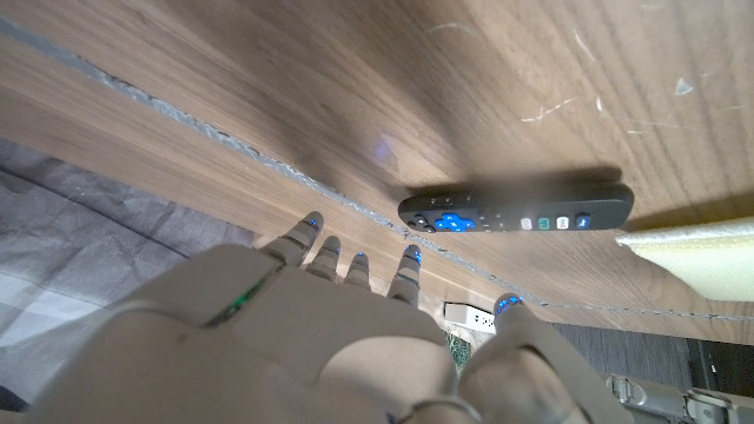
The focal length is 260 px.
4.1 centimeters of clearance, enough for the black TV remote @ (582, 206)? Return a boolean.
true
